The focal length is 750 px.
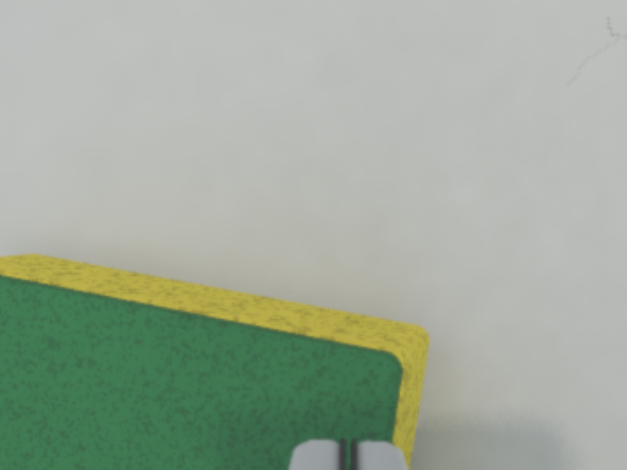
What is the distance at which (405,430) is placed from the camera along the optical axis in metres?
0.154

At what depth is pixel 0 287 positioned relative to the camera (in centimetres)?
15.7

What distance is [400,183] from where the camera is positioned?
0.172m

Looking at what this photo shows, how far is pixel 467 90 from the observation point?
0.548 ft

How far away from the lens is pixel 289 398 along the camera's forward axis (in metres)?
0.139

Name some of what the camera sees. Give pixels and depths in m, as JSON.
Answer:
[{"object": "sponge", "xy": [125, 440], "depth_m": 0.149}]

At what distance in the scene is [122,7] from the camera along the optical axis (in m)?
0.192

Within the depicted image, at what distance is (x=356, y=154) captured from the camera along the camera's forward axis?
17.5 centimetres

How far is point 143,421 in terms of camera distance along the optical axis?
0.485ft

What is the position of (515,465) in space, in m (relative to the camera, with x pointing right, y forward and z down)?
(0.045, 0.166, 0.052)
